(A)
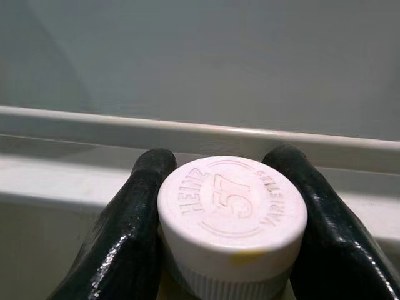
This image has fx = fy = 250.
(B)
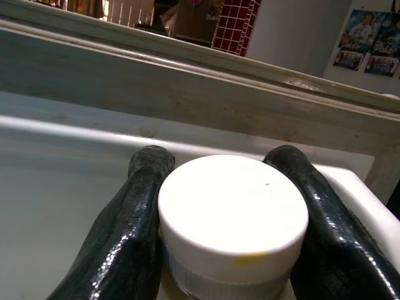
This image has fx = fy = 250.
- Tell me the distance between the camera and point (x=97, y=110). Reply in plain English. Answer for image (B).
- From the lens, point (x=97, y=110) is about 11.2 cm away.
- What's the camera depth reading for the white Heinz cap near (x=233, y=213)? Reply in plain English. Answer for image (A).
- The white Heinz cap near (x=233, y=213) is at a depth of 6.2 cm.
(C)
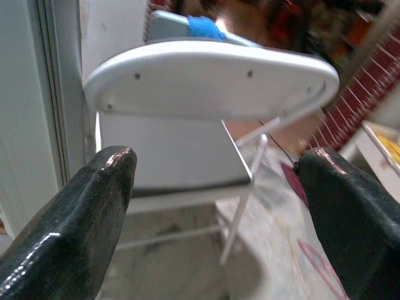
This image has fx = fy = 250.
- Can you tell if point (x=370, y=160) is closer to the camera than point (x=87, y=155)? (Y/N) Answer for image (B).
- N
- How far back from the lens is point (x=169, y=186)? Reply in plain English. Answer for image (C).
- From where the picture was taken, point (x=169, y=186) is about 55.0 cm away.
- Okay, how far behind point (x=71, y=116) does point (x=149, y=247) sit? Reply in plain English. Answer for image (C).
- The depth of point (x=149, y=247) minus the depth of point (x=71, y=116) comes out to 53.3 cm.
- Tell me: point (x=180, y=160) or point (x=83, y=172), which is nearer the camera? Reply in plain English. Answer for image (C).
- Of point (x=83, y=172) and point (x=180, y=160), the one nearer the lens is point (x=83, y=172).
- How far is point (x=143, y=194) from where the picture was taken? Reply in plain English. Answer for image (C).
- The depth of point (x=143, y=194) is 52.6 cm.
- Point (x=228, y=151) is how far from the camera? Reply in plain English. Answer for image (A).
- From the lens, point (x=228, y=151) is about 9.6 cm away.
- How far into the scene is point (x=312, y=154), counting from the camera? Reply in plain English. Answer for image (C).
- As far as I can tell, point (x=312, y=154) is 9.5 cm from the camera.
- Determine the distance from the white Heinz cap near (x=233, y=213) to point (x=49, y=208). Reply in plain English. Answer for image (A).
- The straight-line distance between the white Heinz cap near (x=233, y=213) and point (x=49, y=208) is 9.1 cm.
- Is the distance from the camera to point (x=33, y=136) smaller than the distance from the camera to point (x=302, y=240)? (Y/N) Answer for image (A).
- N
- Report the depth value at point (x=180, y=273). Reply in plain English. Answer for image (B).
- Point (x=180, y=273) sits 6.2 cm from the camera.
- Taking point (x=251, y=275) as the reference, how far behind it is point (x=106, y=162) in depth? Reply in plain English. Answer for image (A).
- Point (x=106, y=162) sits deeper in the scene than point (x=251, y=275), by 6.7 cm.
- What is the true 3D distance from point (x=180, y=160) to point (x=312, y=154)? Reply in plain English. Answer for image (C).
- A string stretched from point (x=180, y=160) to point (x=312, y=154) would measure 51.8 cm.
